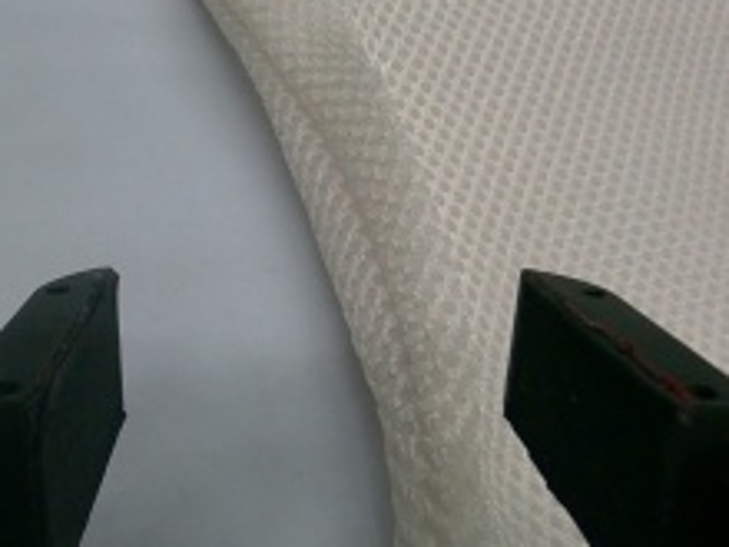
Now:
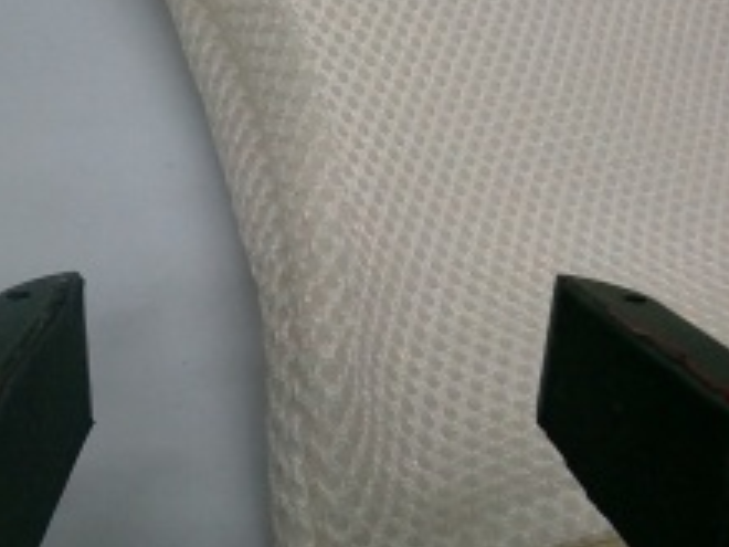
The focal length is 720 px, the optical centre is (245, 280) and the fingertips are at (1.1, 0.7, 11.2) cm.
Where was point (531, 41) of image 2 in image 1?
[623, 151]
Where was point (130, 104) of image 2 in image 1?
[236, 208]
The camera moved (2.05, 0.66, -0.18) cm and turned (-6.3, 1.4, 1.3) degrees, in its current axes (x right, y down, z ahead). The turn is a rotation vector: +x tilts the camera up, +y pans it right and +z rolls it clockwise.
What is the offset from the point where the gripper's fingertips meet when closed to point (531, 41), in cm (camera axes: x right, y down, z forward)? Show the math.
Same point in image 1: (623, 151)
Lens distortion: small
With the camera's turn undone = (623, 151) rotated by (6.3, -1.4, -1.3) degrees = (607, 61)
Shift in x = 607 - 531 = 76 px
Pixels from centre = 607 - 245 = 362 px
Depth = (focal length * move right - pixels from centre * move ahead) / shift = (720 * 2.05 - 362 * (-0.18)) / 76 = (1476 - (-65.16)) / 76 = 1541.16 / 76 = 20.3 cm
Right of the camera = (x - centre x) * depth / focal length = (531 - 245) * 20.3 / 720 = 8.1 cm
Down from the camera = (y - centre y) * depth / focal length = (41 - 280) * 20.3 / 720 = -6.7 cm
From the fingertips = (right, down, depth) - fingertips = (8.1, -6.7, 20.3) - (1.1, 0.7, 11.2) = (7.0, -7.4, 9.1) cm
Between the fingers? no
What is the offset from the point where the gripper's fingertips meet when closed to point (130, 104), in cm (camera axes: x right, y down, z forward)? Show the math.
Same point in image 1: (236, 208)
Lens distortion: small
With the camera's turn undone = (236, 208) rotated by (6.3, -1.4, -1.3) degrees = (216, 127)
Shift in x = 216 - 130 = 86 px
Pixels from centre = 216 - 245 = -29 px
Depth = (focal length * move right - pixels from centre * move ahead) / shift = (720 * 2.05 - (-29) * (-0.18)) / 86 = (1476 - 5.22) / 86 = 1470.78 / 86 = 17.1 cm
Right of the camera = (x - centre x) * depth / focal length = (130 - 245) * 17.1 / 720 = -2.7 cm
Down from the camera = (y - centre y) * depth / focal length = (104 - 280) * 17.1 / 720 = -4.2 cm
From the fingertips = (right, down, depth) - fingertips = (-2.7, -4.2, 17.1) - (1.1, 0.7, 11.2) = (-3.8, -4.9, 5.9) cm
Between the fingers? no
